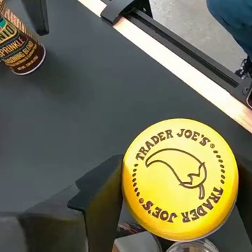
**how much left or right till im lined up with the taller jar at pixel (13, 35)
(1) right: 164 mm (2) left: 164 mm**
2

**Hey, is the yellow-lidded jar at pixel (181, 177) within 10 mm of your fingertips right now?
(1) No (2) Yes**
1

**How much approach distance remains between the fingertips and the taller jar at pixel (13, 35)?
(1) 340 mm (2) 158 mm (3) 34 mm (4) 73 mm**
2

